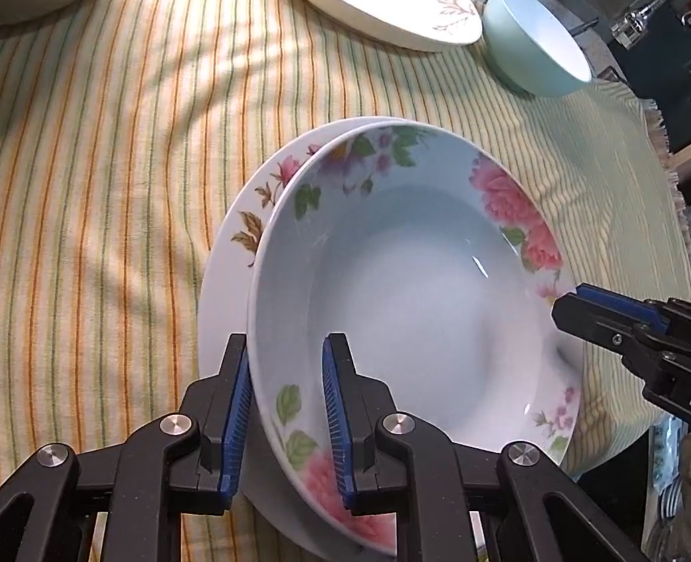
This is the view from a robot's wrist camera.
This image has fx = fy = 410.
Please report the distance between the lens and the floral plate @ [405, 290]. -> Approximately 176 mm
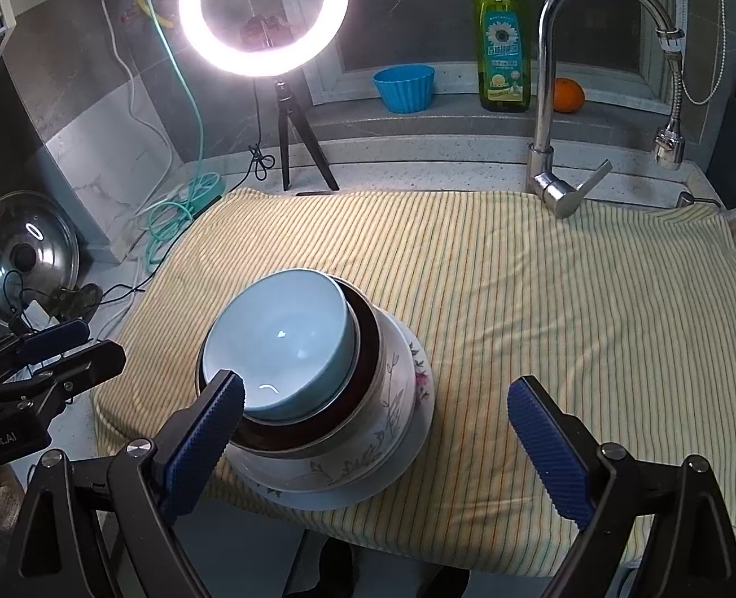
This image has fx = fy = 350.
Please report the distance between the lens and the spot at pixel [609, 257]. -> Approximately 336 mm
